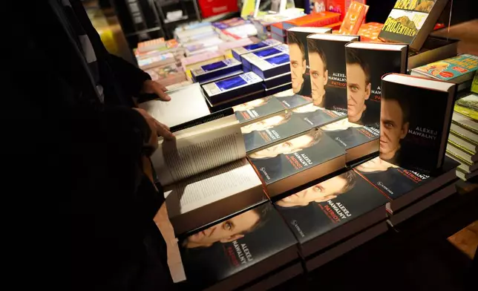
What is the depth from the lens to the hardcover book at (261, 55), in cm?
180.4
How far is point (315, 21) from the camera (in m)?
1.941
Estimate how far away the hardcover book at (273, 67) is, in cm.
160.5
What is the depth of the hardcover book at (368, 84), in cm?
109.7
